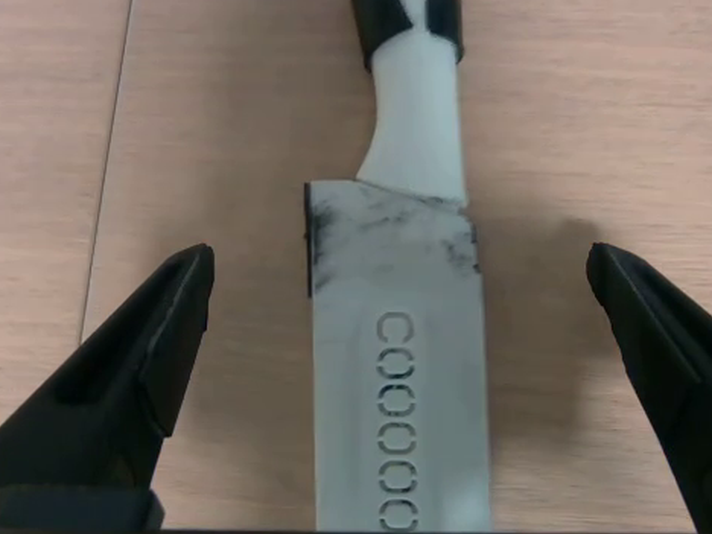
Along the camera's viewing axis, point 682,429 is 0.09 metres out.
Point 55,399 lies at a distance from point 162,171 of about 0.11 metres.
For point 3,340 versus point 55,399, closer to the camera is point 55,399.
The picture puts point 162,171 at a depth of 0.17 metres.
